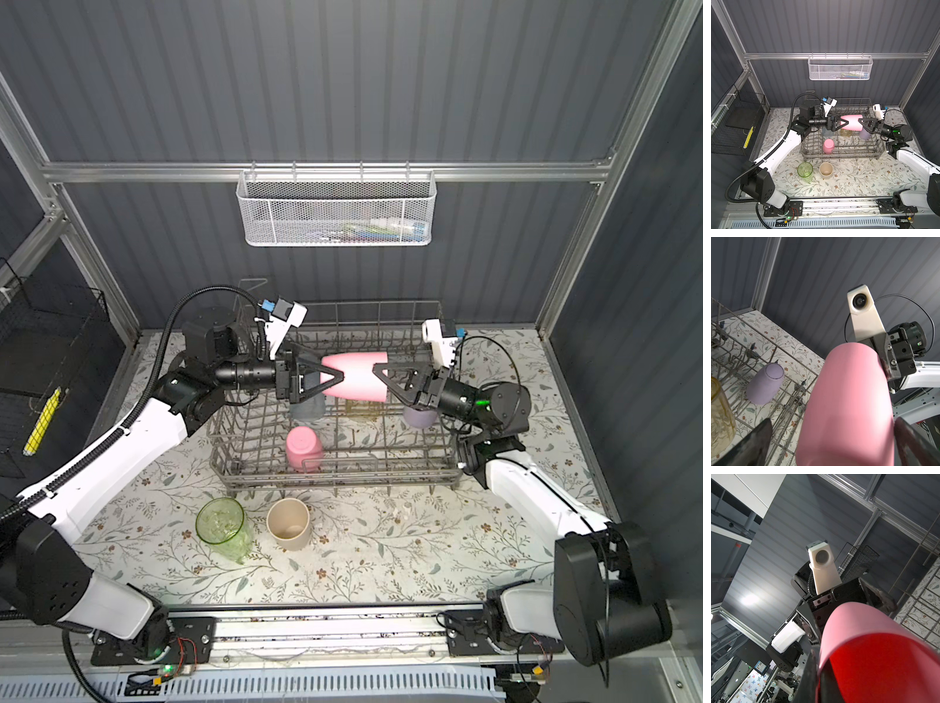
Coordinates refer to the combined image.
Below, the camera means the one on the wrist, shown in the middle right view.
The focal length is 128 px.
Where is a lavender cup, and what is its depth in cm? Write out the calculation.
Position in the image: (768, 383)
Opposite edges: (752, 402), (780, 364)
Apparent size = sqrt((780 - 752)^2 + (402 - 364)^2) = 47 px
True size ≈ 12.3 cm
Distance from the camera = focal length * true size / apparent size = 128 * 12.3 / 47 = 33.5 cm
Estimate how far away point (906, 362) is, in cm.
19.5
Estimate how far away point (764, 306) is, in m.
0.730
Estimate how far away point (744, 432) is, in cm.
33.4
